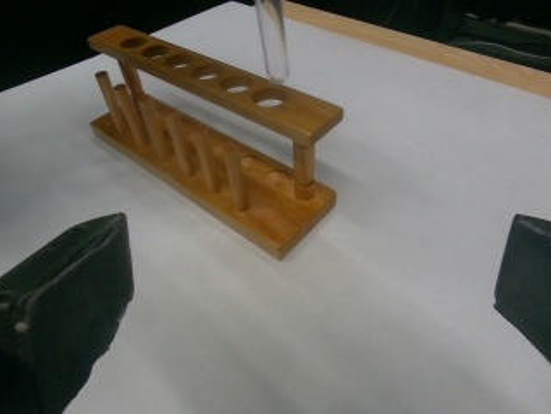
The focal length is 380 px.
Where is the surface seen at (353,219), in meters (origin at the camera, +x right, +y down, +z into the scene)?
(0.058, 0.010, 0.278)

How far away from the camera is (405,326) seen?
220 mm

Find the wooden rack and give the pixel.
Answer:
(212, 140)

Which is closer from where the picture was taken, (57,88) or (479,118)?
(479,118)

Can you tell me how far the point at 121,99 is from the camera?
0.293m

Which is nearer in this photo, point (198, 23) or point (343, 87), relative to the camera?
point (343, 87)

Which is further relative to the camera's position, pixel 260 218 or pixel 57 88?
pixel 57 88

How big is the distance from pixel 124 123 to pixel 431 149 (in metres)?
0.270

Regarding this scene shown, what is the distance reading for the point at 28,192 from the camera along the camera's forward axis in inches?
12.54

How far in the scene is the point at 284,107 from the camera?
0.231 meters

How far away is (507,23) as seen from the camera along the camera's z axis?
6.050 feet

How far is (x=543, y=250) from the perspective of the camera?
0.074 metres

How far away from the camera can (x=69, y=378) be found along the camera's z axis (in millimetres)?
65

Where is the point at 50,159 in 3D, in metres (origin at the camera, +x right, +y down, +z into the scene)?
(-0.210, -0.044, 0.348)

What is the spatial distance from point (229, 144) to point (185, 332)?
0.385ft

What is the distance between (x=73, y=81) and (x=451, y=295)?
18.26 inches

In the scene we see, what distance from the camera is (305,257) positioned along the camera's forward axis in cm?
25.8

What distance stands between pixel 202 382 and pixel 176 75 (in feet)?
0.667
